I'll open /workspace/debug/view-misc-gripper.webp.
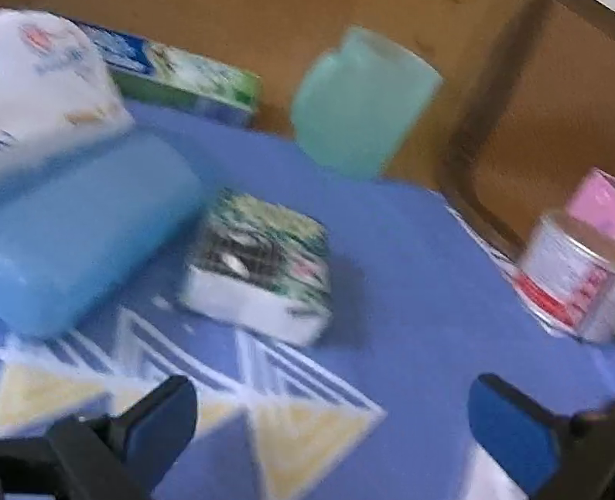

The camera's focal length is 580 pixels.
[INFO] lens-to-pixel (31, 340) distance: 6.8in
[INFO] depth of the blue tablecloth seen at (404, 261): 13.3in
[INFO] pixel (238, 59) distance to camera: 19.1in
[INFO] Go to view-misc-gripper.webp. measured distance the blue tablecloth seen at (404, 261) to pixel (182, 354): 6.8in
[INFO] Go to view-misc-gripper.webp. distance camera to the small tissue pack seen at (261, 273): 8.7in
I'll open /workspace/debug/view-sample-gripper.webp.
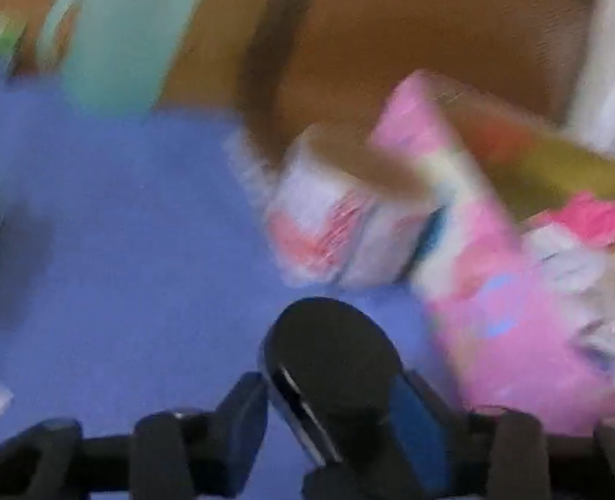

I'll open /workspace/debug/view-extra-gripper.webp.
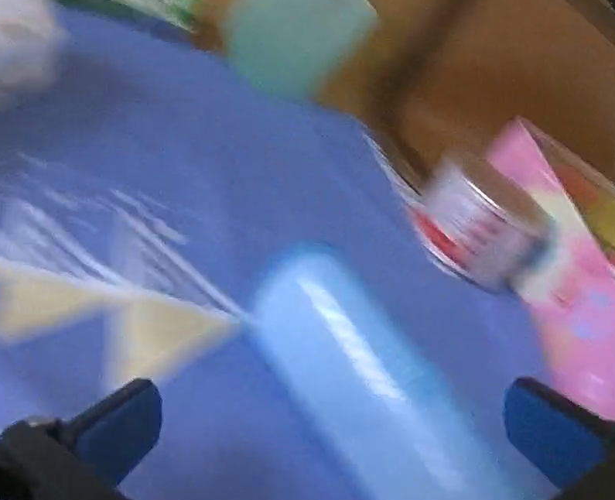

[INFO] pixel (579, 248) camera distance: 13.8in
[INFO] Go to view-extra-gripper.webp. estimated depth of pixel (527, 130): 19.4in
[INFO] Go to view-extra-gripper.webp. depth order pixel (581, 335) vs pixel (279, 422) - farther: pixel (581, 335)
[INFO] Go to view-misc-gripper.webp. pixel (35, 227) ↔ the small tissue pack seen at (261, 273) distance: 3.4in
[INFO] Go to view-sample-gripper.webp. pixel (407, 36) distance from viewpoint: 19.2in
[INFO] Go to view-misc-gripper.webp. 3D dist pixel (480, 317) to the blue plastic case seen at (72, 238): 8.7in
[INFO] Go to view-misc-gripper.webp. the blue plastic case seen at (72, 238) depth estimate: 7.2in
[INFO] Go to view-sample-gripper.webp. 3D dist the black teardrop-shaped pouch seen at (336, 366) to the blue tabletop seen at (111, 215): 6.7in
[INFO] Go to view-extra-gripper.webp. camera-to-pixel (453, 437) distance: 6.7in
